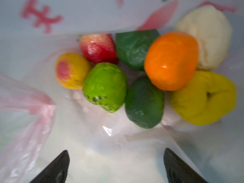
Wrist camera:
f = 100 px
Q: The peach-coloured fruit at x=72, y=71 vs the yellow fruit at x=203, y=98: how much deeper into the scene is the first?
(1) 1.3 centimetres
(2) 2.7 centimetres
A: (2) 2.7 centimetres
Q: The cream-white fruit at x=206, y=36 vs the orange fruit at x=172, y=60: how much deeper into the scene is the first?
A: 2.1 centimetres
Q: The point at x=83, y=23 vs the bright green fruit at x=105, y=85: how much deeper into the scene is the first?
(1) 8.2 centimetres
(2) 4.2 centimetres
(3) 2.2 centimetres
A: (1) 8.2 centimetres
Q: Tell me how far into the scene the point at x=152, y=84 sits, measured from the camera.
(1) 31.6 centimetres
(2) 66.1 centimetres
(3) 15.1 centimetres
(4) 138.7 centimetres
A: (3) 15.1 centimetres
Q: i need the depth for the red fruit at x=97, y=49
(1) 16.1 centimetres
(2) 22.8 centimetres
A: (1) 16.1 centimetres
